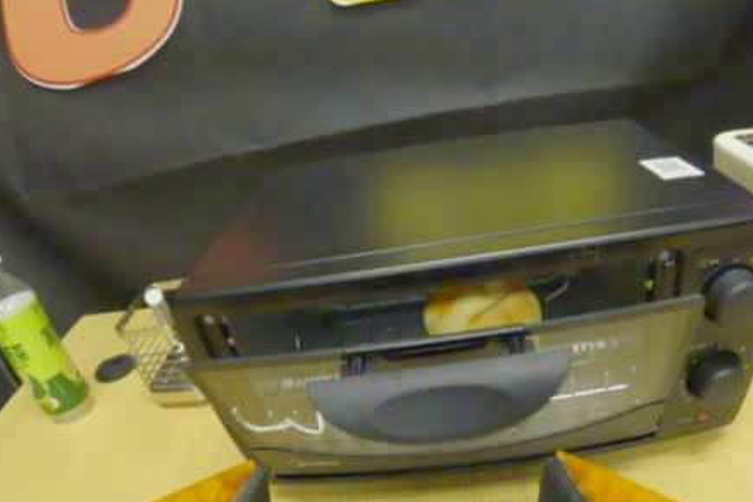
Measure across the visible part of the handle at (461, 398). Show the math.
Real size ≈ 10.0 cm
Endpoints: (325, 417), (559, 386)
Apparent size = √((559 − 325)² + (417 − 386)²) = 236 px
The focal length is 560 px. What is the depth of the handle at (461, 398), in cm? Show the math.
Depth = focal length × real size ÷ apparent size = 560 × 10.0 ÷ 236 = 23.7 cm
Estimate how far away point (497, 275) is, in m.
0.25
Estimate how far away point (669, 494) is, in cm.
29.5
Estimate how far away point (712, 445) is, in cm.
32.0
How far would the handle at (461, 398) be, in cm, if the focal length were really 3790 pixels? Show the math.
Depth = focal length × real size ÷ apparent size = 3790 × 10.0 ÷ 236 = 160.6 cm
